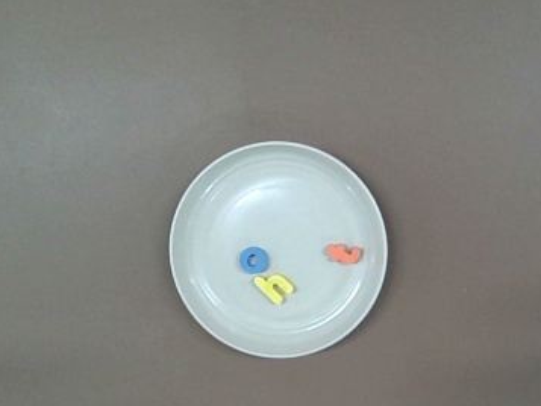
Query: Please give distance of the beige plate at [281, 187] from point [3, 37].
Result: 0.290 meters.
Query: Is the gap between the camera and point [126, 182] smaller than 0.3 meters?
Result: Nope.
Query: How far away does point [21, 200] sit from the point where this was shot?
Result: 0.590 meters.
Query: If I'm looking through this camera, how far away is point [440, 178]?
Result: 0.535 meters.
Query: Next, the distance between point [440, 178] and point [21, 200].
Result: 0.397 meters.
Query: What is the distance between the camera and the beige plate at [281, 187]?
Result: 0.549 meters.
